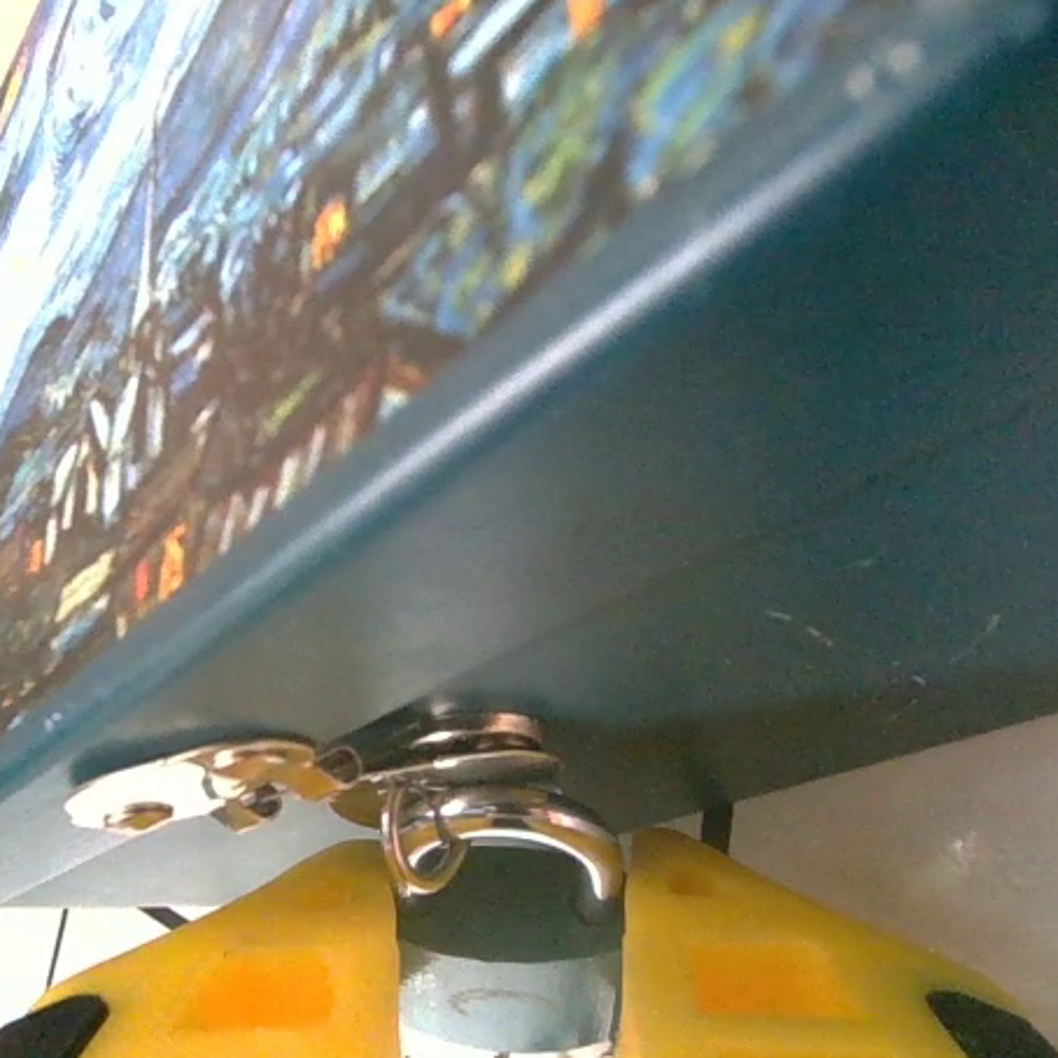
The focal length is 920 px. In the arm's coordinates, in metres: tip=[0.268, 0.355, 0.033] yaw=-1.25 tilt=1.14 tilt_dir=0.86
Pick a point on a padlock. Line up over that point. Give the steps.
Padlock: pixel (492, 963)
Where the gripper would land: (511, 897)
Offset right in the image ~ 0.018 m (measured parallel to the ground, though from here the point appears left of the landing spot)
Offset up in the image ~ -0.007 m
Image right, in the arm's axes = (cos(yaw), sin(yaw)) = (cos(-1.25), sin(-1.25)) = (0.315, -0.949)
Image up, in the arm's axes = (-sin(yaw), cos(yaw)) = (0.949, 0.315)
Move = offset right * image right + offset up * image up = 0.018 * (0.315, -0.949) + (-0.007) * (0.949, 0.315) = (-0.001, -0.019) m
Target = tip + move = (0.268, 0.355) + (-0.001, -0.019) = (0.267, 0.336) m
Distance to move = sqrt((-0.001)**2 + (-0.019)**2) = 0.019 m
Lined up to begin with (within 0.02 m)? 0.019 < 0.02, so yes
